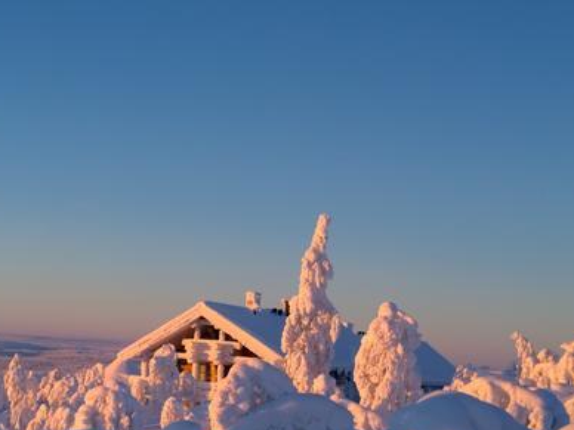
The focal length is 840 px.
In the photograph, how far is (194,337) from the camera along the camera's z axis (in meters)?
45.2

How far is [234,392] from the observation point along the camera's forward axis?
74.8 feet

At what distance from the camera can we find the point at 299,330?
35.8 m

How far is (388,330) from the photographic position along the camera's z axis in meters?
32.8

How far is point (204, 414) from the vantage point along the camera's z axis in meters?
38.1

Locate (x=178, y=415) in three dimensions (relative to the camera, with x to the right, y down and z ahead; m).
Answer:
(-5.03, 9.31, 37.85)

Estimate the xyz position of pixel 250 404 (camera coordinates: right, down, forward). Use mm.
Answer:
(-1023, 5296, 22992)

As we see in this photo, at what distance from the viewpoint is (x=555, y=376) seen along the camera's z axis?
6845 centimetres

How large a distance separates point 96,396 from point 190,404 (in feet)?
50.4

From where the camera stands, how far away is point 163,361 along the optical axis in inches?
1690

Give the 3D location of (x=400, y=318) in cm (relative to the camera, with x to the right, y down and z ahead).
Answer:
(440, 412, 3297)

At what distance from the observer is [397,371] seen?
32574 mm

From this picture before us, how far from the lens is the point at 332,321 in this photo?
119ft
